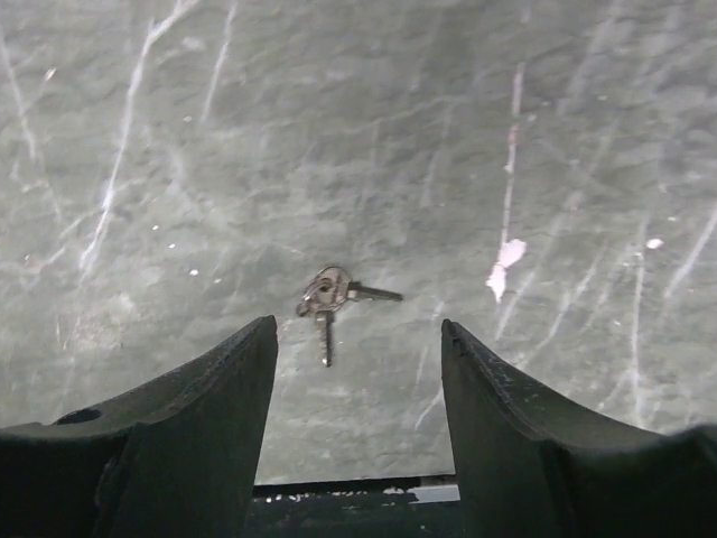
Find the distance between the spot at x=193, y=151 and the spot at x=565, y=87. (Unit: m) Format: JSON
Answer:
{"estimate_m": 0.17}
The spot at x=565, y=87: less than 0.1 meters from camera? Format: JSON
Answer:
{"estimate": false}
how far the spot at x=141, y=428 from the spot at x=19, y=287
(Unit: m) Format: JSON
Answer:
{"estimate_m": 0.20}
Depth check: which is nearer the camera, the spot at x=193, y=151 or the spot at x=476, y=499? Format: JSON
Answer:
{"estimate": "spot at x=476, y=499"}
Farther one, the spot at x=612, y=48 or the spot at x=511, y=391? Format: JSON
Answer:
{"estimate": "spot at x=612, y=48"}
How far is the spot at x=612, y=48 to the spot at x=511, y=391? (Unit: m) Format: JSON
Answer:
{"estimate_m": 0.21}
